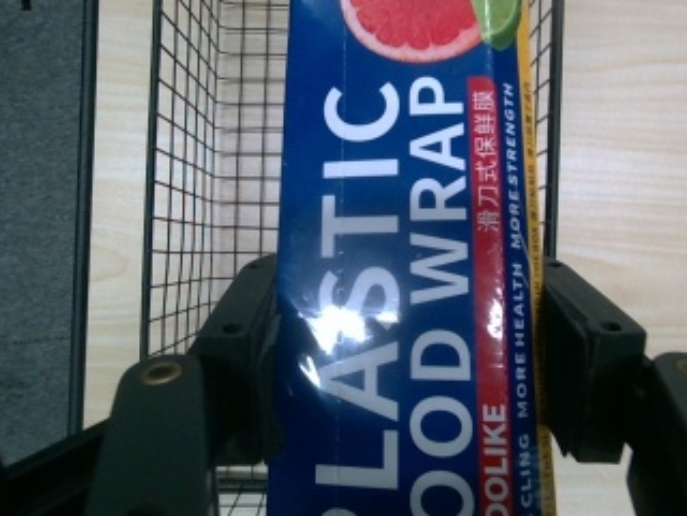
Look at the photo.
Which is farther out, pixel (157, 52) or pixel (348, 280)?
Pixel (157, 52).

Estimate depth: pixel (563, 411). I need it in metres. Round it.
0.08 m.

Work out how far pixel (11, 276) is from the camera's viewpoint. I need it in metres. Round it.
0.92 m.

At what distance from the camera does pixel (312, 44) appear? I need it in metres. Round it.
0.09 m.

